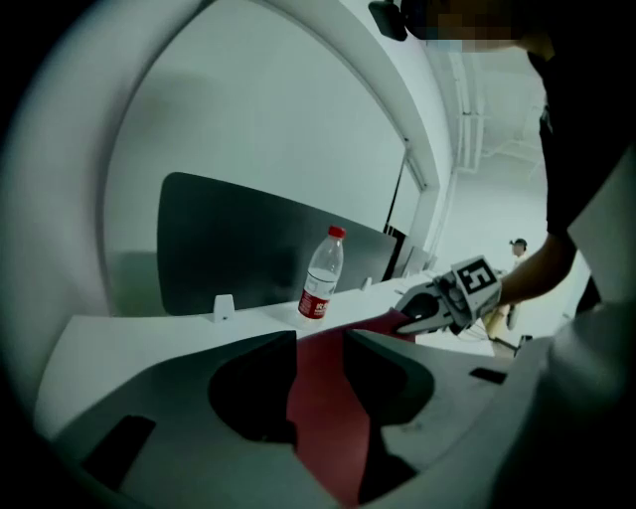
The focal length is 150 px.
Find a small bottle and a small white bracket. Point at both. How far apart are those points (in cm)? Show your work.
Small bottle: pixel (325, 265), depth ≈ 26.7 cm
Small white bracket: pixel (224, 302), depth ≈ 24.6 cm
Gap across the image ≈ 20.3 cm
Depth gap = 26.7 − 24.6 = 2.1 cm
Straight-line distance = √(gap across the image² + depth gap²) = √(20.3² + 2.1²) = 20.4 cm
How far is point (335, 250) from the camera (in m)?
0.271
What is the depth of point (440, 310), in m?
0.205
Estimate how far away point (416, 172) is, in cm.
119.8
